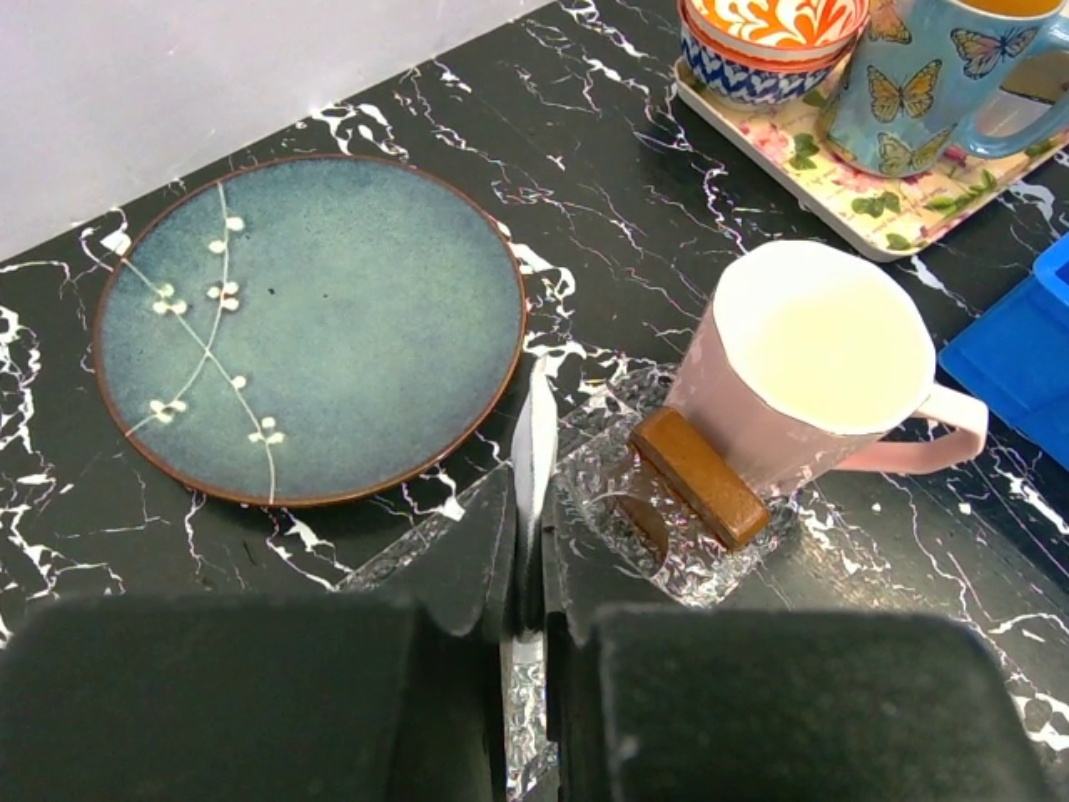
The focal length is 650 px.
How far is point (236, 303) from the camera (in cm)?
34.7
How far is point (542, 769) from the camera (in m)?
0.26
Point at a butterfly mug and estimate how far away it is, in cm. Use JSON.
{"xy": [929, 59], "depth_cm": 36.0}
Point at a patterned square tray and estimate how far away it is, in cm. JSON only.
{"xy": [889, 218], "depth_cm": 42.3}
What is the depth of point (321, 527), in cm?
30.6
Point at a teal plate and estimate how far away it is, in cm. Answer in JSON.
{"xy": [309, 333], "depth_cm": 34.4}
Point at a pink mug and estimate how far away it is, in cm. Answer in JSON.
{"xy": [810, 355], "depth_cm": 23.2}
